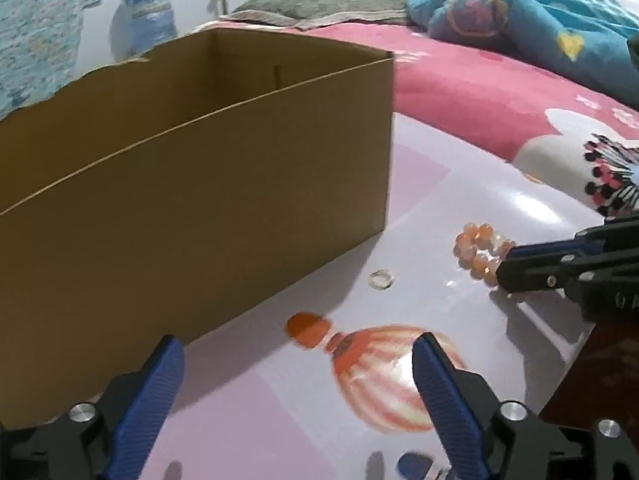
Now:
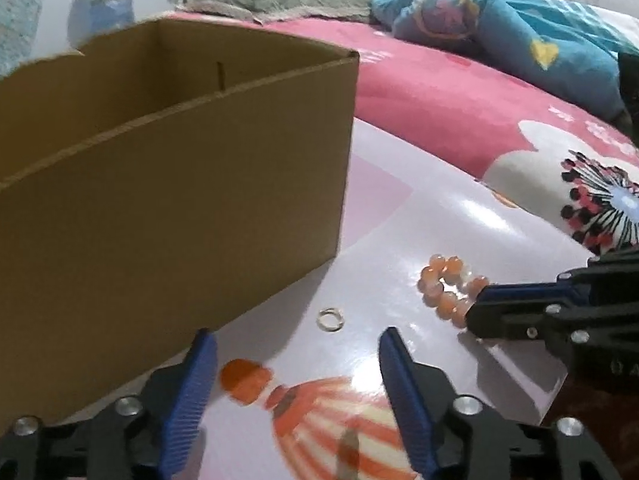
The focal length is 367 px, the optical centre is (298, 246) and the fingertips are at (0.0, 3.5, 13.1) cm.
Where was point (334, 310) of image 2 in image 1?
[384, 271]
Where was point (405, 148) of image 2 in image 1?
[440, 137]
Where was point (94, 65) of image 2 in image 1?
[158, 71]
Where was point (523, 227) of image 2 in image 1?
[550, 201]
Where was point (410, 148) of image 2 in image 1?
[445, 136]
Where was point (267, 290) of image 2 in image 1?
[323, 258]
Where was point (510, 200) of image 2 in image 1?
[538, 179]
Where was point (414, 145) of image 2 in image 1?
[448, 134]
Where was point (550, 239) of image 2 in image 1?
[575, 211]
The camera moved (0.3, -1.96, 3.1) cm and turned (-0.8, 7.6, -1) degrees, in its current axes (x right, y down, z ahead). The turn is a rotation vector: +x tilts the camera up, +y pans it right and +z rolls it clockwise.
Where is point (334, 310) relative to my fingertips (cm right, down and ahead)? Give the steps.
Match in image 1: (384, 271)
Lens distortion: small
With the camera's turn undone = (384, 271) rotated by (0.8, -7.6, 1) degrees = (333, 266)
Shift in y = 266 - 310 = -44 px
Pixels from centre = 266 - 246 = 20 px
Depth = (focal length · move down - pixels from centre · move ahead) / shift = (367 · (-1.96) - 20 · 3.1) / (-44) = (-719.32 - 62) / (-44) = -781.32 / (-44) = 17.8 cm
Right of the camera = (x - centre x) · depth / focal length = (334 - 298) · 17.8 / 367 = 1.7 cm
Down from the camera = (y - centre y) · depth / focal length = (310 - 246) · 17.8 / 367 = 3.1 cm
From the fingertips = (right, down, depth) - fingertips = (1.7, 3.1, 17.8) - (0.0, 3.5, 13.1) = (1.7, -0.4, 4.7) cm
Would the fingertips close on that exact spot? no
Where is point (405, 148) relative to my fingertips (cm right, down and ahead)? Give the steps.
Match in image 1: (440, 137)
Lens distortion: too large to triangulate
Depth ≈ 27.0 cm
Right of the camera ≈ 8.3 cm
Down from the camera ≈ -7.6 cm
From the fingertips = (right, down, depth) - fingertips = (8.3, -7.6, 27.0) - (0.0, 3.5, 13.1) = (8.3, -11.1, 13.9) cm
Would the fingertips close on that exact spot? no
